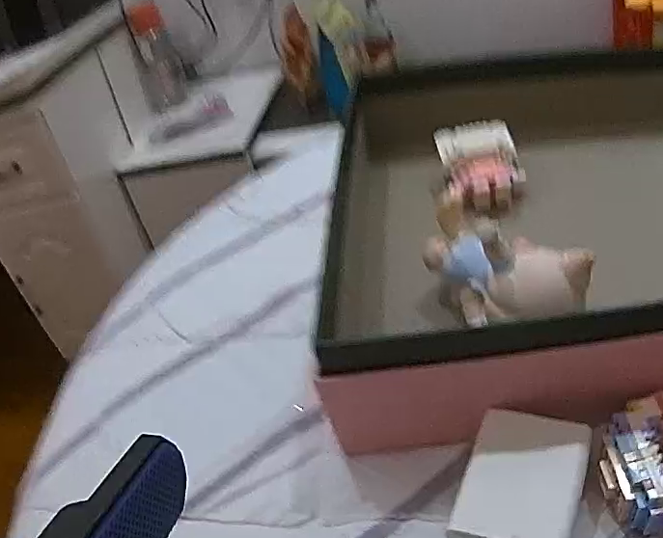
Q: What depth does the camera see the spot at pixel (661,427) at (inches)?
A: Its depth is about 6.8 inches.
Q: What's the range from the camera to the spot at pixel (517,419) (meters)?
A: About 0.191 meters.
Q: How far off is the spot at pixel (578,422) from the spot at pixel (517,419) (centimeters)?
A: I get 2.1 centimeters.
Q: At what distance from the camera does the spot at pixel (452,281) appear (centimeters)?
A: I'd say 25.2 centimeters.
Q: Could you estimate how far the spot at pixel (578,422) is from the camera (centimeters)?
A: Maybe 18.3 centimeters.
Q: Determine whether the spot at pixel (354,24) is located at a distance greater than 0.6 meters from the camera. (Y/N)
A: Y
